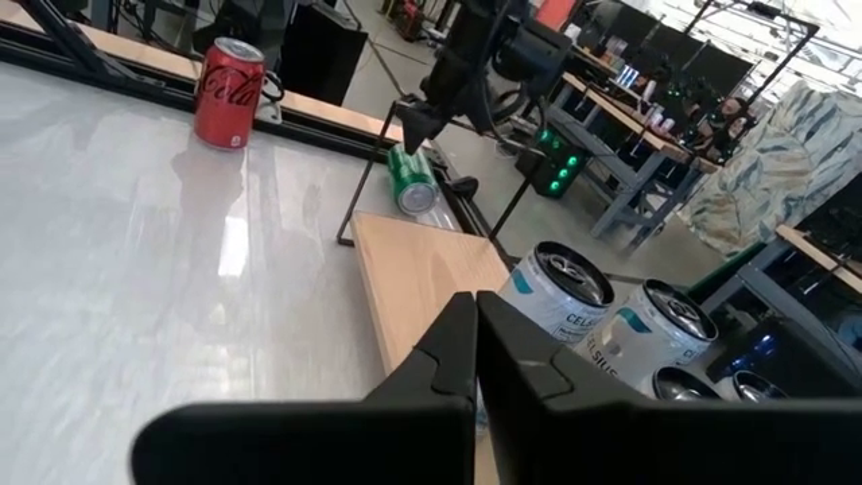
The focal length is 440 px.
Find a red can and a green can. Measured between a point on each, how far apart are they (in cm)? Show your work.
Red can: at (235, 69), depth ≈ 50.6 cm
Green can: at (414, 186), depth ≈ 62.0 cm
Gap across the image ≈ 24.1 cm
Depth gap = 62.0 − 50.6 = 11.4 cm
Total distance = √(gap across the image² + depth gap²) = √(24.1² + 11.4²) = 26.7 cm
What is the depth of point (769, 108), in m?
3.790
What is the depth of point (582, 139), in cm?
355.8
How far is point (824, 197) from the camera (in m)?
3.491
